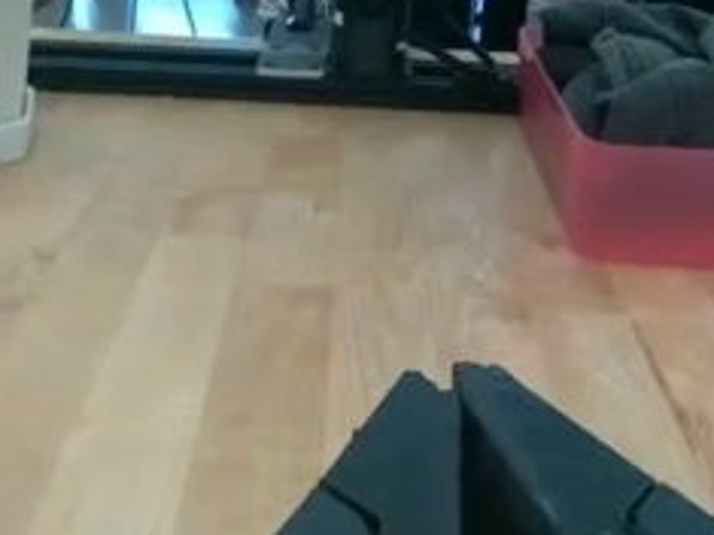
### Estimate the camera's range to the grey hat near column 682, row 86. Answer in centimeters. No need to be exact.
54 cm

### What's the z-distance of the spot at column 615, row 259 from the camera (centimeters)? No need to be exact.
53 cm

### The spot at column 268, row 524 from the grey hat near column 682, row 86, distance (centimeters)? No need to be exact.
34 cm

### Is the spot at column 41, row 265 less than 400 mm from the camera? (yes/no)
no

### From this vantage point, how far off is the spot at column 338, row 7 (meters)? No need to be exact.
0.71 m

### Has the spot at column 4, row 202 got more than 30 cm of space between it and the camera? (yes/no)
yes

